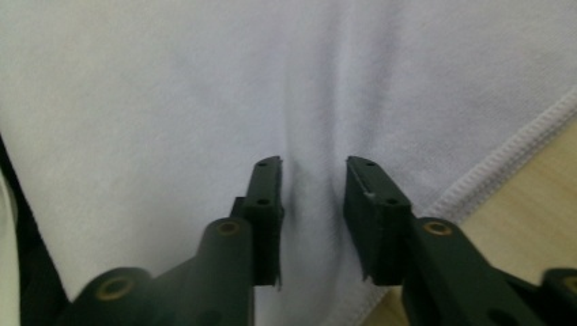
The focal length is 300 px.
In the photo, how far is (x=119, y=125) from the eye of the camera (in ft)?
0.520

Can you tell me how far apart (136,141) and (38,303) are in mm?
113

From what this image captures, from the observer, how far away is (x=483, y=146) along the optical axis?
0.398 ft

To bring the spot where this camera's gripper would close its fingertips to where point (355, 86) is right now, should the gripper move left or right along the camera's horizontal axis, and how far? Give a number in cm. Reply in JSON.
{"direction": "right", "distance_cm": 2.3}

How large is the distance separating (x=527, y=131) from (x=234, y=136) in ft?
0.418

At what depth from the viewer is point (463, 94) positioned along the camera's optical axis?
0.439ft

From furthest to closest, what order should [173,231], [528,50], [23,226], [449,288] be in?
[23,226] → [528,50] → [173,231] → [449,288]

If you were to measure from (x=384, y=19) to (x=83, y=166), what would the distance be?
6.76 inches

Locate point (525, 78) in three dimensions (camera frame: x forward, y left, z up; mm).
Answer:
(135, -110, 39)

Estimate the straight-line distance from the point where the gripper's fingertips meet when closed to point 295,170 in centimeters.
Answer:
1.1

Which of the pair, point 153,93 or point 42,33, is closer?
point 153,93

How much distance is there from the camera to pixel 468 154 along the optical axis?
4.72 inches

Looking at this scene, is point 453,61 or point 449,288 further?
point 453,61

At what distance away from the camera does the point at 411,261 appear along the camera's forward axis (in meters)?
0.071

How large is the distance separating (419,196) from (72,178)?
0.157 meters

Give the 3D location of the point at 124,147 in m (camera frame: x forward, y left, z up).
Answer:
(0.150, 0.083, 0.008)

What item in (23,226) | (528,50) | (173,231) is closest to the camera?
(173,231)

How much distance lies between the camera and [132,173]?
141 millimetres

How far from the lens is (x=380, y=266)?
2.92 inches

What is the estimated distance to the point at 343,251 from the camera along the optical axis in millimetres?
101

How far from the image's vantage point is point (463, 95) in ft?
0.438

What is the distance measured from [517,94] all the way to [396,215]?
0.348 ft

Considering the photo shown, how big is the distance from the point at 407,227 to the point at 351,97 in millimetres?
77

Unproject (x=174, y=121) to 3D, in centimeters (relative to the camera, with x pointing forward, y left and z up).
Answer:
(15.5, 5.9, 2.2)

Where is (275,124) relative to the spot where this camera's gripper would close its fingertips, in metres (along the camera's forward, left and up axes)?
(0.028, 0.015, 0.025)

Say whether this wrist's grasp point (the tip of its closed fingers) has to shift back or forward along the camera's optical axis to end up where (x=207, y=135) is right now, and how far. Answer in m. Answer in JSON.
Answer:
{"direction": "forward", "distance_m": 0.035}
